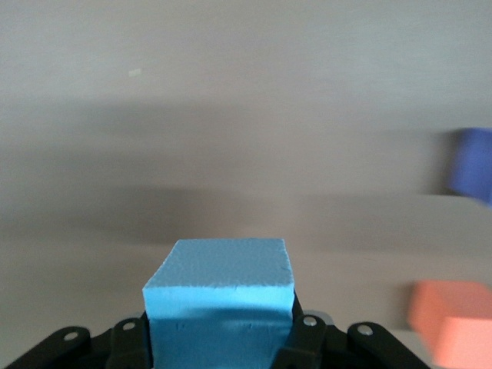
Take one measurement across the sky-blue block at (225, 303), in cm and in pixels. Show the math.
True span ≈ 5.5 cm
Opposite edges: (145, 303), (292, 303)
Span in the image = 292 − 145 = 147 px
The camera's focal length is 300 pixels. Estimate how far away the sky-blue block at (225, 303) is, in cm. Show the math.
Distance = focal length × true span ÷ span in the image = 300 × 5.5 ÷ 147 = 11.2 cm
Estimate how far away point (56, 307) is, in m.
0.369
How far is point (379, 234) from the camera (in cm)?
31.2
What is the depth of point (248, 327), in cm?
11.1
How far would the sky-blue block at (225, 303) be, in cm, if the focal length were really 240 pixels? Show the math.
Distance = focal length × true span ÷ span in the image = 240 × 5.5 ÷ 147 = 9.0 cm
